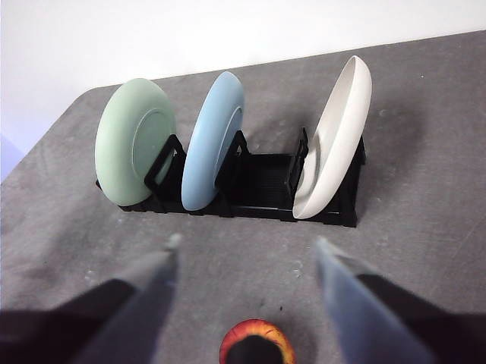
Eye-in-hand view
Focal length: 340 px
Pointing the TCP at the apple at [257, 343] means moving it in the image down.
The approach-axis offset between the TCP and the apple at [257, 343] is 13.1 cm.
In this image, the green plate at [133, 140] sits on the gripper's left.
